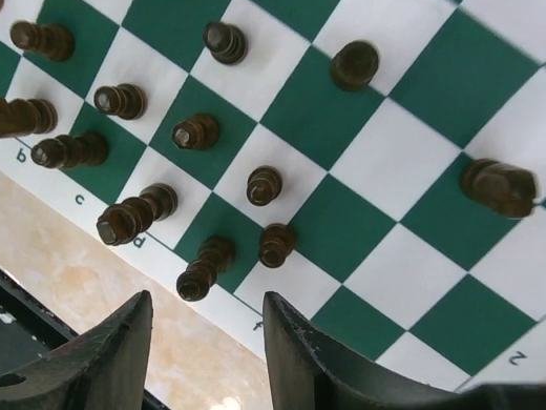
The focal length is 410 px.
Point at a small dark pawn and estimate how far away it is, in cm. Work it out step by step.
Position in the image: (355, 65)
Opposite edges: (340, 51), (370, 80)
Size in the image = sqrt((370 - 340)**2 + (80 - 51)**2) = 42 px
Actual size ~ 1.4 cm
Depth = focal length * actual size / size in the image = 410 * 1.4 / 42 = 13.7 cm
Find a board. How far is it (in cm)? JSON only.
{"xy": [434, 284], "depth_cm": 18.1}
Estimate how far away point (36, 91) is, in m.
0.197
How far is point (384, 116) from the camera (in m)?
0.165
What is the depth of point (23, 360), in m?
0.250
